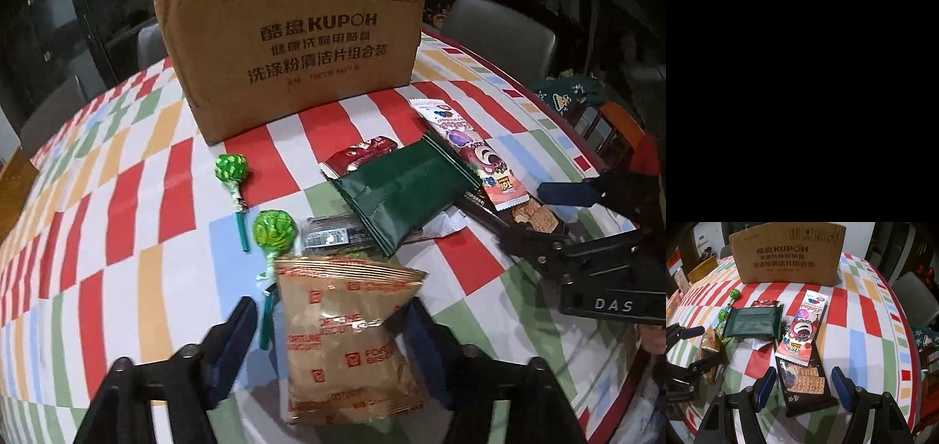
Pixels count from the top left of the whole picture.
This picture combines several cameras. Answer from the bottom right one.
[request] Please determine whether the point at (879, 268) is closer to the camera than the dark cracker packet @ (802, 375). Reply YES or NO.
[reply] NO
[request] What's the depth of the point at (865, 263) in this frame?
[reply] The point at (865, 263) sits about 37.2 cm away.
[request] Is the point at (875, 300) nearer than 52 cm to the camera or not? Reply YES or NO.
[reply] YES
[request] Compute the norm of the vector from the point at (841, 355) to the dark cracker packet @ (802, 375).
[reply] About 6.6 cm apart.
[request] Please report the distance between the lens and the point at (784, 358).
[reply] I'd say 11.7 cm.
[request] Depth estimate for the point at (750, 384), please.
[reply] Its depth is about 11.9 cm.
